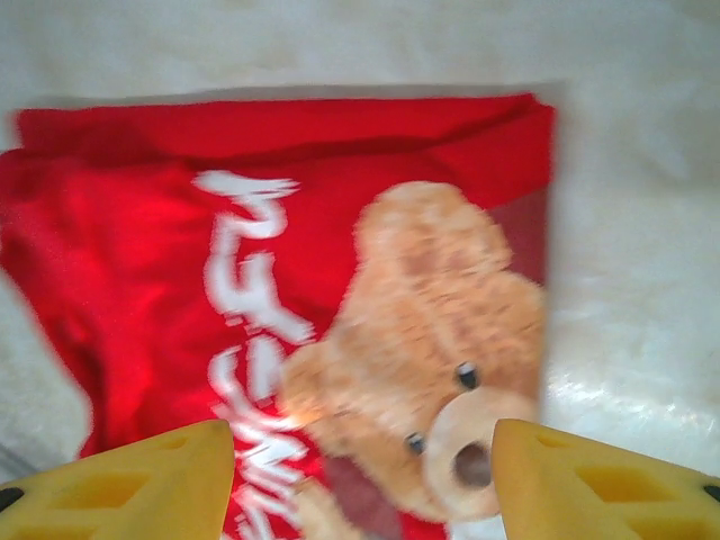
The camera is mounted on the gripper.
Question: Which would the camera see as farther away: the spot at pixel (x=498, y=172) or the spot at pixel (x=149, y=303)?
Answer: spot at pixel (x=149, y=303)

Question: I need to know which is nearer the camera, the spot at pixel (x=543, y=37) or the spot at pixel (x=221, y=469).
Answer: spot at pixel (x=221, y=469)

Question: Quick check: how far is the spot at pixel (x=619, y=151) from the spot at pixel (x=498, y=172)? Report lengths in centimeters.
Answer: 3.5

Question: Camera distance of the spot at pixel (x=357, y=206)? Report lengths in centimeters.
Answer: 15.5

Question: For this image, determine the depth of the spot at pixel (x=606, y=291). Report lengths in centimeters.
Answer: 14.2

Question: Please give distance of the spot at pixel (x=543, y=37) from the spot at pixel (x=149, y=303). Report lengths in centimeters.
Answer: 21.5

